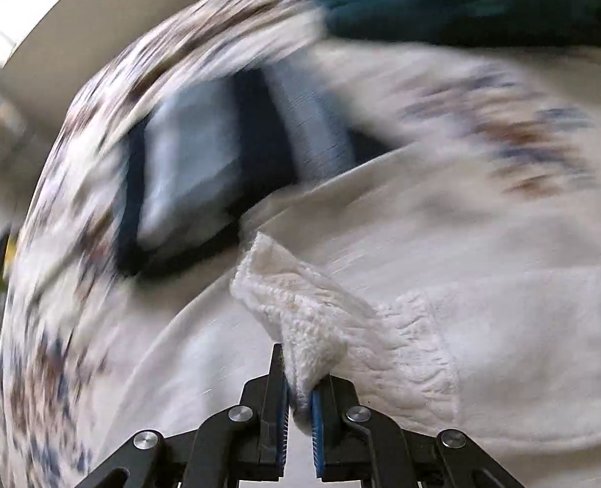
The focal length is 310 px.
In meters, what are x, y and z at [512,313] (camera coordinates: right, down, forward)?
(0.090, 0.027, 0.104)

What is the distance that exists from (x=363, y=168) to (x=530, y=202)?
3.59 inches

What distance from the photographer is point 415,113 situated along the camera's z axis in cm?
17.0

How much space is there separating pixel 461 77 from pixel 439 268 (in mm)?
149

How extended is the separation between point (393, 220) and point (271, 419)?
110 mm

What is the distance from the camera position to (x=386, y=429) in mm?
62

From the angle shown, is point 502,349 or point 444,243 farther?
point 444,243

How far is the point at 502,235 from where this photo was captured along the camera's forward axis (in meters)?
0.12

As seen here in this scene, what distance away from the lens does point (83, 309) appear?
201 mm

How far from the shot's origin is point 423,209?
5.61 inches

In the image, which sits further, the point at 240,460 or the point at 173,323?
the point at 173,323

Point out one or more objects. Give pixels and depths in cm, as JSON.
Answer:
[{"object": "patterned cloth", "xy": [67, 215], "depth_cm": 27.8}]

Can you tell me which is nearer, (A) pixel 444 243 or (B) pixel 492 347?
(B) pixel 492 347

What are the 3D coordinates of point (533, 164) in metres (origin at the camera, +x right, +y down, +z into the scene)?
(0.128, -0.048, 0.129)

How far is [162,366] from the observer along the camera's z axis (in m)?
0.15

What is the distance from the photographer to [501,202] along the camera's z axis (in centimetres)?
12.8

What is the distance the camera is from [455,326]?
0.11 metres

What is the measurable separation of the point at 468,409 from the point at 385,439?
6.1 cm
